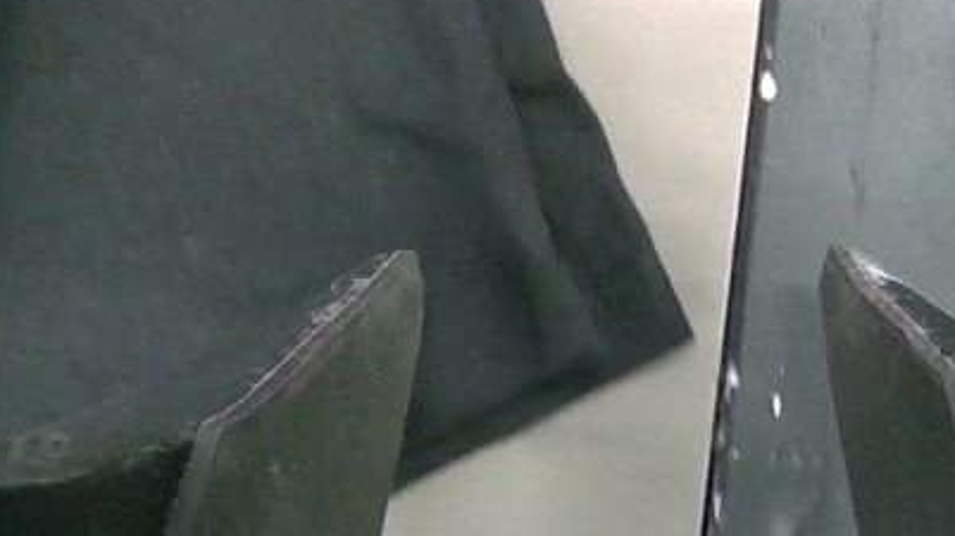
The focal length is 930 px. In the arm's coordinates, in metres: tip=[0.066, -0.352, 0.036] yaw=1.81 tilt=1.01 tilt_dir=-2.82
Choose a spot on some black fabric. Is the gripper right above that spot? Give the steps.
Black fabric: at (194, 34)
Spot straight below the gripper: (631, 277)
Error right in the picture: about -0.088 m
Error up in the picture: about 0.048 m
Picture right, in the arm's axes = (cos(yaw), sin(yaw)) = (cos(1.81), sin(1.81)) = (-0.237, 0.972)
Picture up, in the arm's axes = (-sin(yaw), cos(yaw)) = (-0.972, -0.237)
Move = error right * picture right + error up * picture up = -0.088 * (-0.237, 0.972) + 0.048 * (-0.972, -0.237) = (-0.026, -0.097) m
Target = tip + move = (0.066, -0.352) + (-0.026, -0.097) = (0.040, -0.449) m
Distance to move = sqrt((-0.026)^2 + (-0.097)^2) = 0.100 m
Lined up (within 0.02 m)? 0.100 >= 0.02, so no
